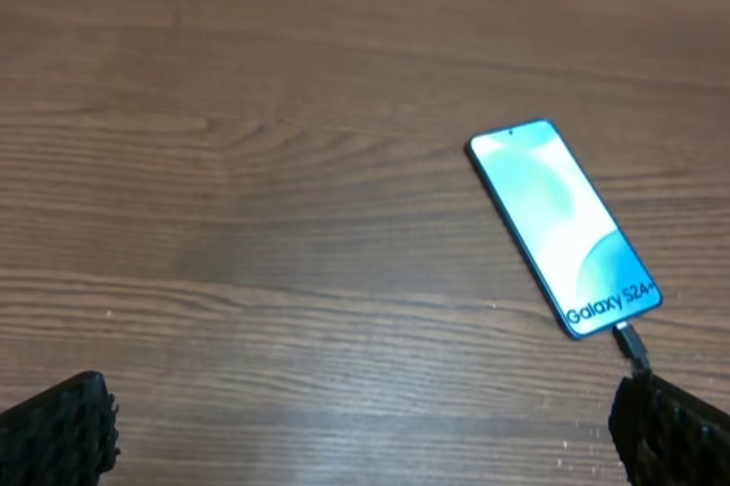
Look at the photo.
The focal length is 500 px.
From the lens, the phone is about 12.8 inches away.
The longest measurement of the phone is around 6.0 inches.
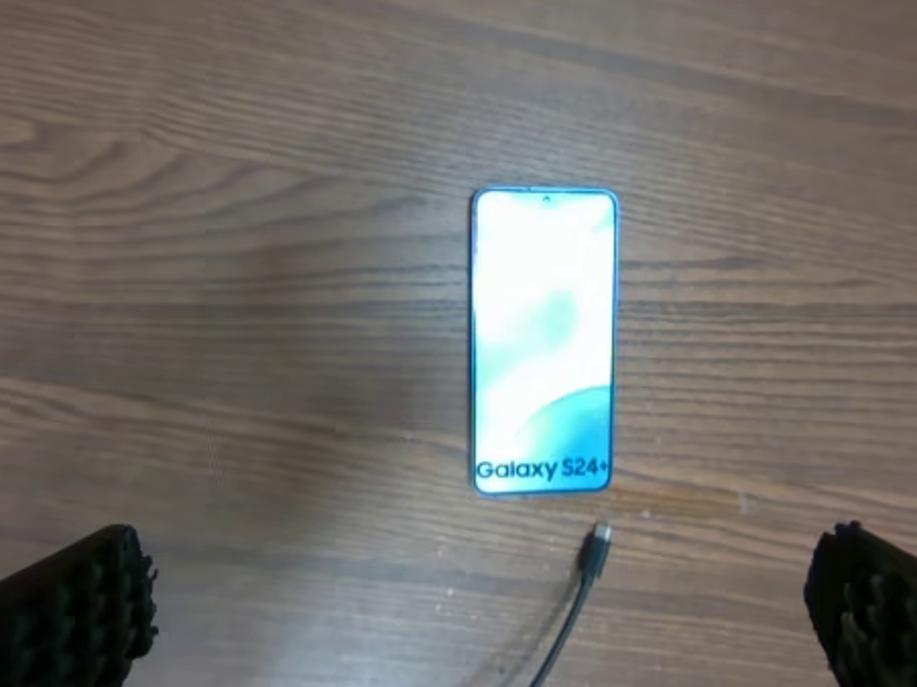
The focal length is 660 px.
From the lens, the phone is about 13.2 inches away.
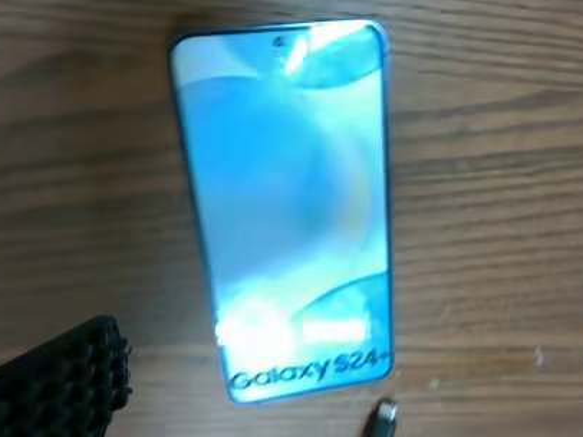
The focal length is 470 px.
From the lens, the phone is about 6.4 inches away.
